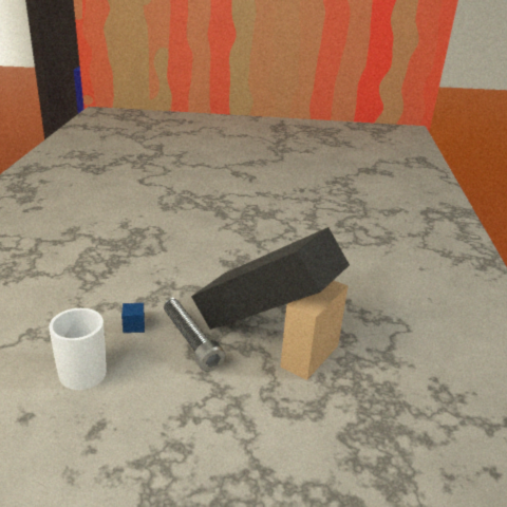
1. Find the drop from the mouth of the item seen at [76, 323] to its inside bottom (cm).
6.2
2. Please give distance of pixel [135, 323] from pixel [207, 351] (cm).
10.5
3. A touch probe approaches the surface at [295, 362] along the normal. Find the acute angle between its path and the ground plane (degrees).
0
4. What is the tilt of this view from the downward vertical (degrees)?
60
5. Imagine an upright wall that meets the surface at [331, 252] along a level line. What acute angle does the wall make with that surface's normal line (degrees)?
50
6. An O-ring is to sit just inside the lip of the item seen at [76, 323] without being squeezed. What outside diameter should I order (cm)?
4.5
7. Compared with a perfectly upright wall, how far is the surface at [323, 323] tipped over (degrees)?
0
